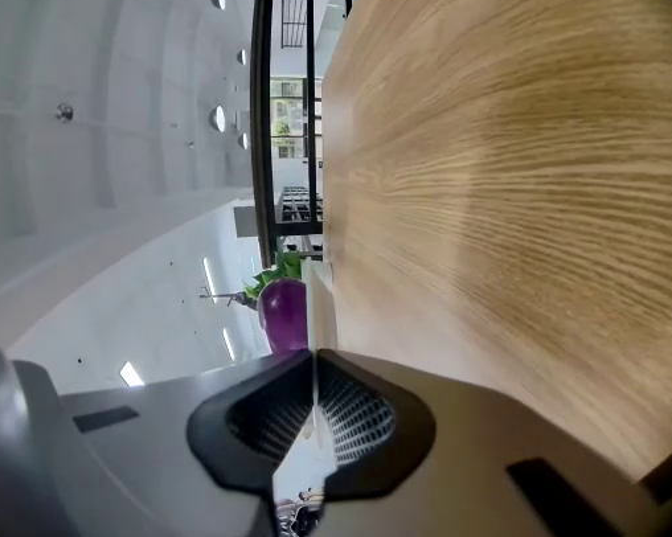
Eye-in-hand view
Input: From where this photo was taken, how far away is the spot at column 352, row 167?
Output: 36.7 cm
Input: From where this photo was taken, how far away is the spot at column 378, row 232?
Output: 29.3 cm
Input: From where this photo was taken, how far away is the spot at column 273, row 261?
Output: 85.7 cm
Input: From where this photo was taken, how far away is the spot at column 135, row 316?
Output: 242.5 cm
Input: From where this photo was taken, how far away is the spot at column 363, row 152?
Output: 30.7 cm
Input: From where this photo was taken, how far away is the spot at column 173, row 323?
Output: 361.8 cm
